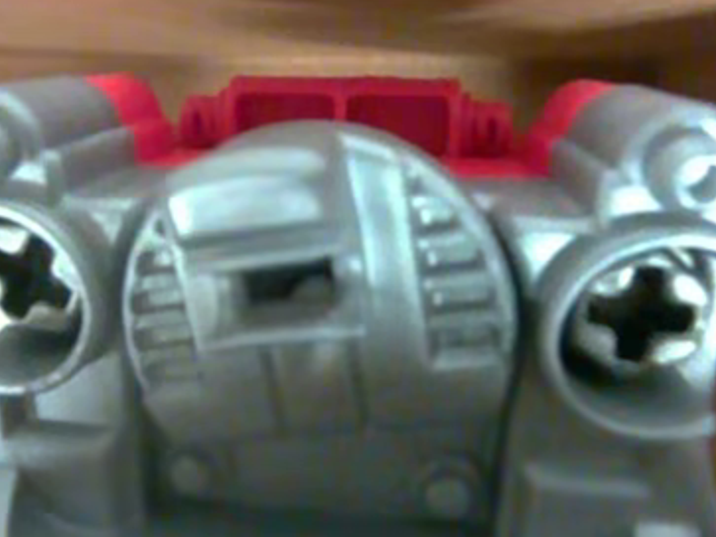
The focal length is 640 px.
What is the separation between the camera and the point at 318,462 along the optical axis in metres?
0.072

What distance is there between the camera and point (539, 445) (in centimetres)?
7.0

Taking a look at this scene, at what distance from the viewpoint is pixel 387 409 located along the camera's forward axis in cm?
6.9

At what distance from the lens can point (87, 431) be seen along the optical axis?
0.068 meters

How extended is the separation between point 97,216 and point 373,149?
0.099 ft

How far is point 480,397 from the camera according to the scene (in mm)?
70

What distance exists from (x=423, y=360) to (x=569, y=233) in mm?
20

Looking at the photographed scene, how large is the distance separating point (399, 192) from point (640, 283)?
28mm

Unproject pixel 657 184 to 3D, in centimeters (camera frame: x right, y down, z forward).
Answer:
(3.0, -0.9, 6.6)

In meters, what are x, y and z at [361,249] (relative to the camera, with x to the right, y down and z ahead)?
(0.000, -0.002, 0.064)

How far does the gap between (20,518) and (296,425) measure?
3.0cm

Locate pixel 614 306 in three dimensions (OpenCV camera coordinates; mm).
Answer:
(27, 4, 70)

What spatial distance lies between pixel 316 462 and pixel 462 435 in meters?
0.016

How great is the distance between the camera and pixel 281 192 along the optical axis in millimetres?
64

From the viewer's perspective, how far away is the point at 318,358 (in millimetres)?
67

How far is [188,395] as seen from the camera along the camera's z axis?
0.069m

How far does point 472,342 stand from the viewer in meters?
0.067
